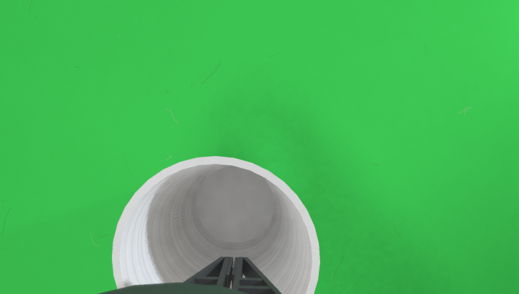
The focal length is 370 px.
[request] What offset, measured in the gripper's frame, separates the fingertips from point (x=148, y=220)?
A. left: 4 cm, up: 1 cm and forward: 3 cm
B. right: 4 cm, up: 1 cm and forward: 3 cm
[reply] A. left: 4 cm, up: 1 cm and forward: 3 cm
[request] What is the distance that the fingertips are from the cup seen at (x=215, y=226)?
A. 11 cm
B. 6 cm
C. 4 cm
[reply] A. 11 cm
[request] If the end effector should aim straight at point (x=335, y=38), what in-plane move is needed?
A. left: 6 cm and down: 10 cm
B. left: 6 cm and up: 10 cm
C. right: 6 cm and up: 10 cm
D. right: 6 cm and down: 10 cm
[reply] C. right: 6 cm and up: 10 cm
[request] does the gripper need to shift left to line up with point (x=355, y=264)
A. No
B. Yes
[reply] A. No
[request] How far away along the pointing direction is point (x=335, y=38) from the gripper fingertips?
A. 11 cm
B. 21 cm
[reply] A. 11 cm
[request] How far is point (x=355, y=264) in front of your fingers, counting only the gripper's forward direction?
A. 11 cm
B. 7 cm
[reply] A. 11 cm
